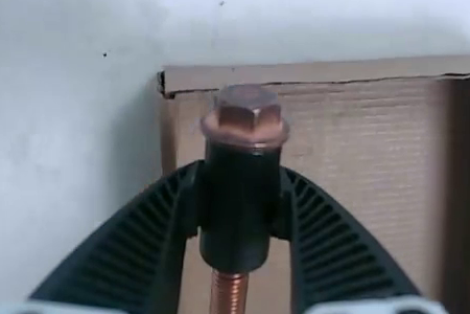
Query: Please work out how wide the black sleeve at (236,210) is.
Result: 2.0 centimetres
Query: How far back from the lens is the open cardboard box at (380,153)?
Result: 21.7 centimetres
Query: Straight-line distance, the black sleeve at (236,210) to the copper bolt at (245,116)?
Result: 2.6 centimetres
